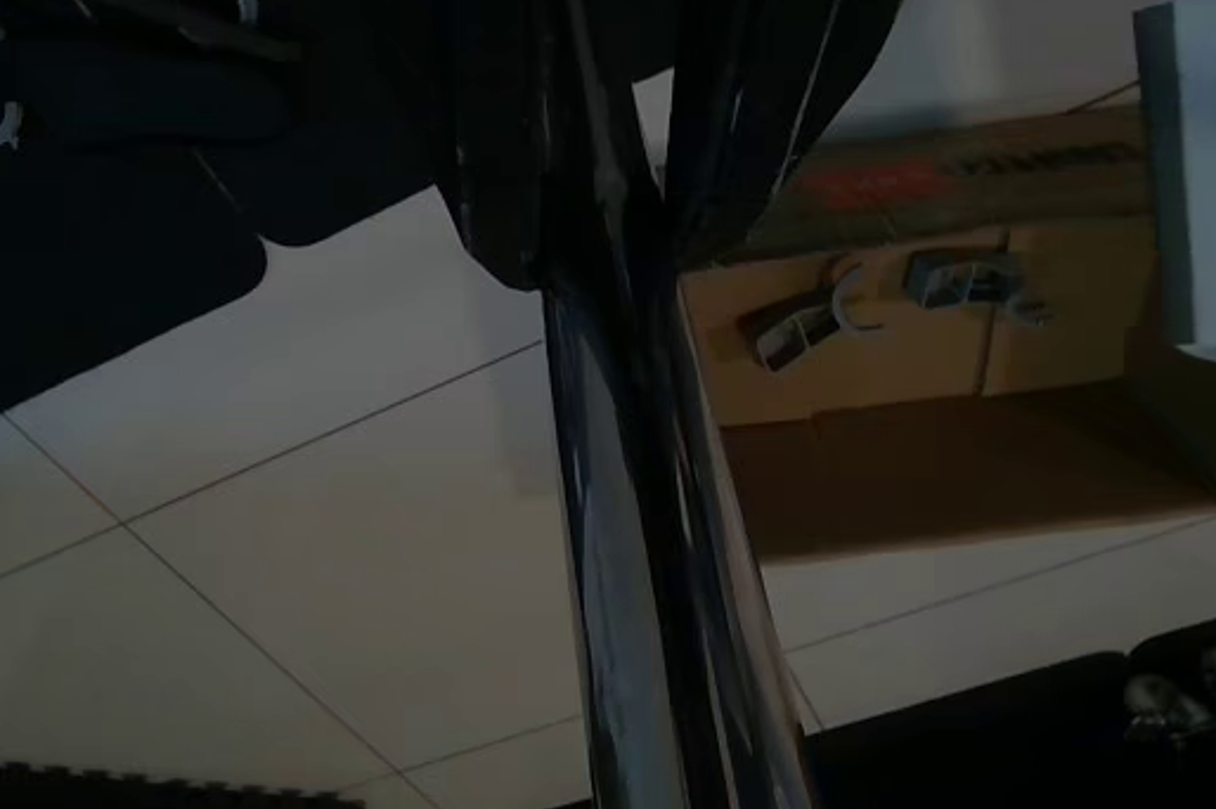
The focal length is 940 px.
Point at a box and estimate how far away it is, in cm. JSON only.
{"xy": [952, 424], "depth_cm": 76.7}
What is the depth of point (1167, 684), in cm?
105.0
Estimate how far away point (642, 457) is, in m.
0.085
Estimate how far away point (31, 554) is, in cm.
91.4
